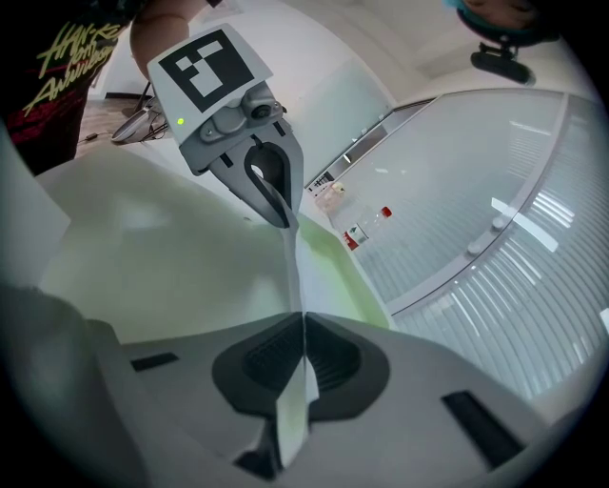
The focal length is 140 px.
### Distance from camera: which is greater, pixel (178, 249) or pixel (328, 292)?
pixel (328, 292)

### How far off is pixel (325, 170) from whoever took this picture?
around 173.5 centimeters

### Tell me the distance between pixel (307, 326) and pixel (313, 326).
around 0.7 centimeters

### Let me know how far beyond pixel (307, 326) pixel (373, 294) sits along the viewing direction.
around 17.4 centimeters

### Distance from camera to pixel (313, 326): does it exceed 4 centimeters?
yes

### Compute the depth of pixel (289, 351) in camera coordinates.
around 8.0 centimeters

